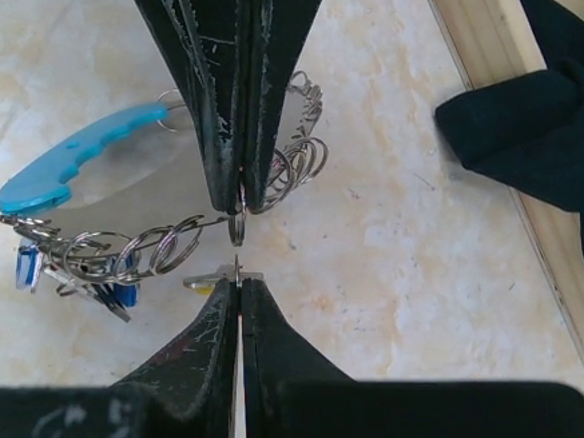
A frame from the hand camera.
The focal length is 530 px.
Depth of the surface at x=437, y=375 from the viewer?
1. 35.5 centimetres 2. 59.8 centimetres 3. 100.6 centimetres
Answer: 1
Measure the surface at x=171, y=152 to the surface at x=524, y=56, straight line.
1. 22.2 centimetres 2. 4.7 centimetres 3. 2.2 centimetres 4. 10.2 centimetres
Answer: 1
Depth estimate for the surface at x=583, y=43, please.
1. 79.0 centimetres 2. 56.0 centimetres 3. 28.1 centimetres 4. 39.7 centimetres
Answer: 4
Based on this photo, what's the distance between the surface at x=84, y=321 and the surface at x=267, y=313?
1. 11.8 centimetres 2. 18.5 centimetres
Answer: 2
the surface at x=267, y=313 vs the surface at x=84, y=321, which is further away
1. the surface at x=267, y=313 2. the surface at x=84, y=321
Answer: 2
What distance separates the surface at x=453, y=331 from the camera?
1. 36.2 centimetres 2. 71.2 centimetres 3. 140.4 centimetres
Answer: 1
